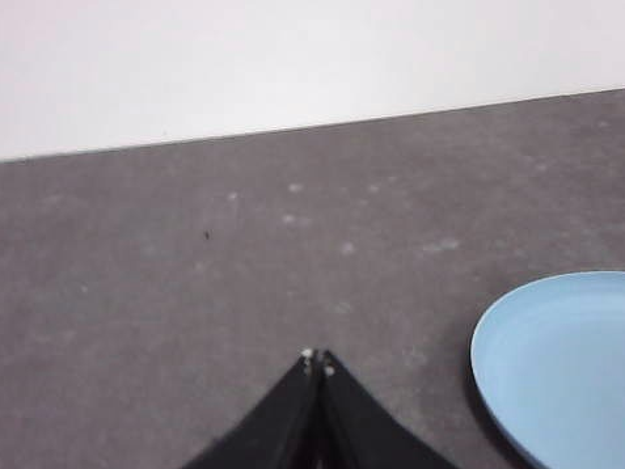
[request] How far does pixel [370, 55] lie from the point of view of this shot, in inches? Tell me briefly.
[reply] I'd say 30.9 inches.
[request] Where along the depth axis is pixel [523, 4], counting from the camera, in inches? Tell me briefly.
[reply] Estimated at 31.2 inches.
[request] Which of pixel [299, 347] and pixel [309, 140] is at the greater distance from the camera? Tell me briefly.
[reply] Pixel [309, 140] sits farther back.
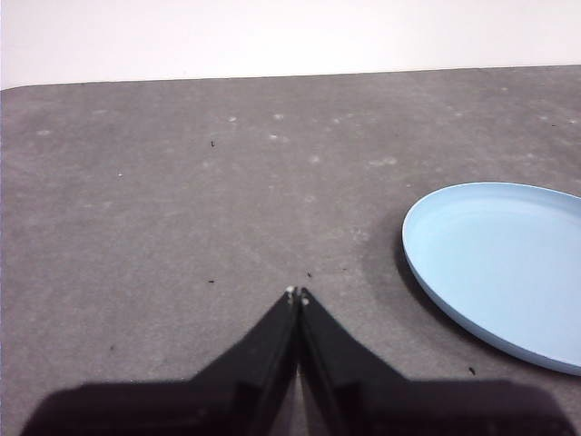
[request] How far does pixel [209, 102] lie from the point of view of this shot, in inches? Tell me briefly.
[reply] I'd say 25.1 inches.
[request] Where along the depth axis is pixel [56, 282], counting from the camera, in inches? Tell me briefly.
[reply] Estimated at 11.9 inches.
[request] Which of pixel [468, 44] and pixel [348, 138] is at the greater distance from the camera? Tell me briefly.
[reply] Pixel [468, 44] sits farther back.
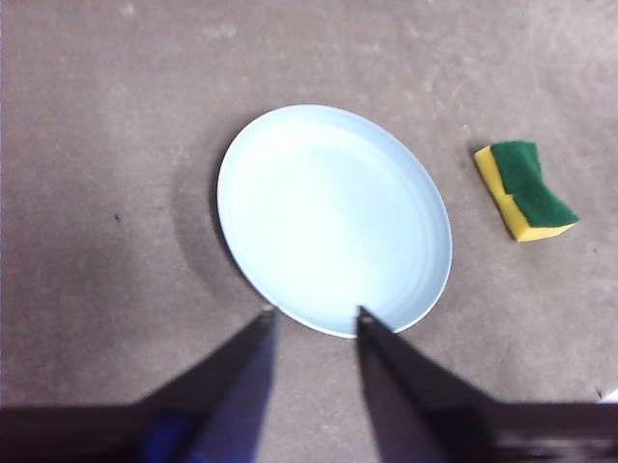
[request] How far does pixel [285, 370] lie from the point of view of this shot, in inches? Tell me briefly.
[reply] I'd say 12.0 inches.
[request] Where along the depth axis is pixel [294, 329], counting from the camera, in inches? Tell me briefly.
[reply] Estimated at 12.5 inches.
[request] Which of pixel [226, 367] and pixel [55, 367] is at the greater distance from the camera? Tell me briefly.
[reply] Pixel [55, 367] sits farther back.
